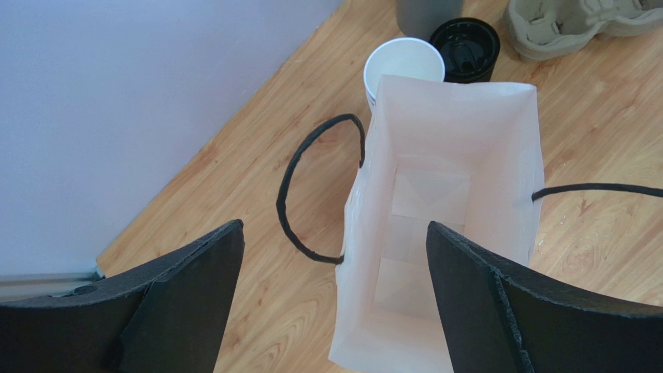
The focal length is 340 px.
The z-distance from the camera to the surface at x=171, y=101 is nineteen inches.
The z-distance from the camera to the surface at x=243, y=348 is twenty inches.
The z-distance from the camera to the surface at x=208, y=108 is twenty-one inches.
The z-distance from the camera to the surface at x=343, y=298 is nine inches.
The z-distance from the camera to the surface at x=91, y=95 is fifteen inches.
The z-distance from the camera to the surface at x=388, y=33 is twenty-two inches.
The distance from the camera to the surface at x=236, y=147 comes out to twenty-three inches.
